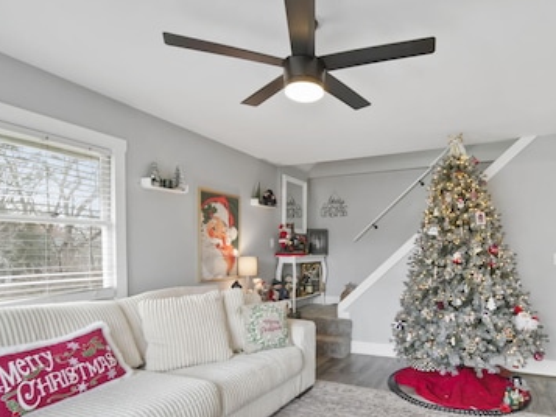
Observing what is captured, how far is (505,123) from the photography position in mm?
3140

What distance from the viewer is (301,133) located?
3.74 m

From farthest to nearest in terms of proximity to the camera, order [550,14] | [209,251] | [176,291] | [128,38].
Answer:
1. [209,251]
2. [176,291]
3. [128,38]
4. [550,14]

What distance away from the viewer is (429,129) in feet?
11.3

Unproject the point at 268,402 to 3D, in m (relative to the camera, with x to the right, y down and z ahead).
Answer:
(-0.05, 1.40, 2.45)

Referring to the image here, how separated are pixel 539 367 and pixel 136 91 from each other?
443cm

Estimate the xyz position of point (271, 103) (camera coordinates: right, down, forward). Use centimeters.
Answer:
(0, -82, 307)

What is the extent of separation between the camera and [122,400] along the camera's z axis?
5.81 ft

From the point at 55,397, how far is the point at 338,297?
4.15 metres

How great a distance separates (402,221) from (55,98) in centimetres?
420

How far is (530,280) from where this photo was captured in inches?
127

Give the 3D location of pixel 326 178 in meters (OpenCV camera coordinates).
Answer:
(0.85, -0.45, 5.78)

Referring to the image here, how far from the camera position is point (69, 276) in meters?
2.86

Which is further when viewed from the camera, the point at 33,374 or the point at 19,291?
the point at 19,291

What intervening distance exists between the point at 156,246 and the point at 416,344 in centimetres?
250

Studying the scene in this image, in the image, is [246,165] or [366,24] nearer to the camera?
[366,24]

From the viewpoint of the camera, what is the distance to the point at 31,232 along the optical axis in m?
2.73

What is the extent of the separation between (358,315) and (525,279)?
1859 millimetres

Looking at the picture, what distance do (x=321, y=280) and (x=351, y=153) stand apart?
2.05m

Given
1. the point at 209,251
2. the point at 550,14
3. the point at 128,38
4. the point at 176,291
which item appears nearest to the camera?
the point at 550,14

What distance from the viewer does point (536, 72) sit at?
2.24 m

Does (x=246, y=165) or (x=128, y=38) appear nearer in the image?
(x=128, y=38)

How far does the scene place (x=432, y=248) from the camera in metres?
2.98
